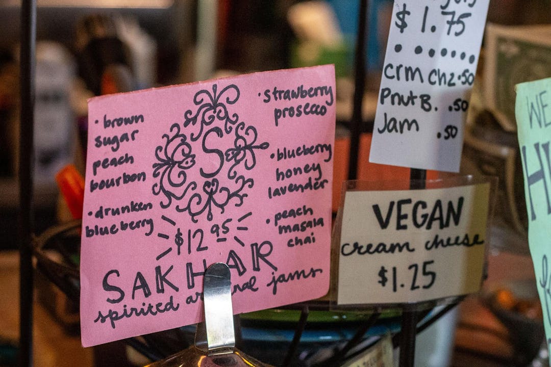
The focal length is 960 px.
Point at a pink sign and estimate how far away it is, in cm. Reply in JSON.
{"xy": [206, 200], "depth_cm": 53.2}
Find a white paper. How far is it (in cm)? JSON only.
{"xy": [412, 244], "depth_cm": 57.9}
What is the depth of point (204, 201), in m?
0.531
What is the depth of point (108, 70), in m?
0.716
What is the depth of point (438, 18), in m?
0.566
